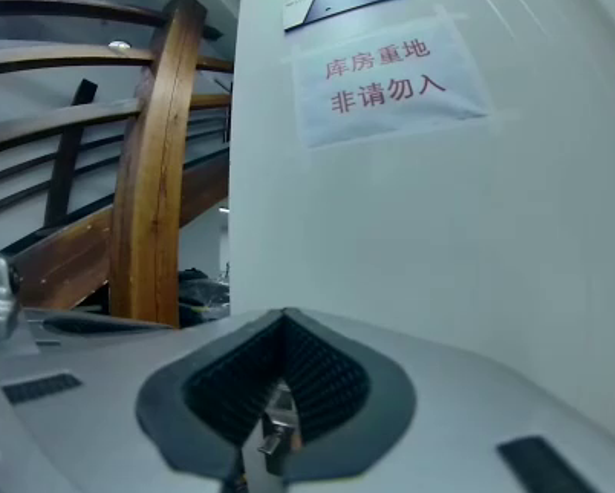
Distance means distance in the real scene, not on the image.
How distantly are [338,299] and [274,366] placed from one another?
0.234 metres

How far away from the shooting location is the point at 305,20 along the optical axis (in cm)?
33.9

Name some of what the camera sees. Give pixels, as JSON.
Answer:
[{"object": "small metal key", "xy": [279, 424]}]

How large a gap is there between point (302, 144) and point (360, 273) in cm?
22.0

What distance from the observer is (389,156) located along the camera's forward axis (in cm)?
30.8

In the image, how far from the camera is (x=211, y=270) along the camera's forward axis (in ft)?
8.547

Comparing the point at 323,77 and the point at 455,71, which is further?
the point at 323,77

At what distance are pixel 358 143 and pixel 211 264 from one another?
8.542ft

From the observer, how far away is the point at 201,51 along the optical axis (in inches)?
31.50

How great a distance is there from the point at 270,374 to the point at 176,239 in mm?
623

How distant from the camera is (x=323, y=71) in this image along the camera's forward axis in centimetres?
33.3

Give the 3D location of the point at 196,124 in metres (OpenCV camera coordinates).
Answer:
(-1.344, -1.430, 2.324)

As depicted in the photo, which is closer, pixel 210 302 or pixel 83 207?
pixel 210 302

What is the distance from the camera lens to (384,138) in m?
0.309

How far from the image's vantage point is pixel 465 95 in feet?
0.866

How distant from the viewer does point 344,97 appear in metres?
0.324

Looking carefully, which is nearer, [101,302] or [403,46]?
[403,46]

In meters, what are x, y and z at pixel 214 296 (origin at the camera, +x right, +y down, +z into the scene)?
(-0.447, 0.257, 1.101)
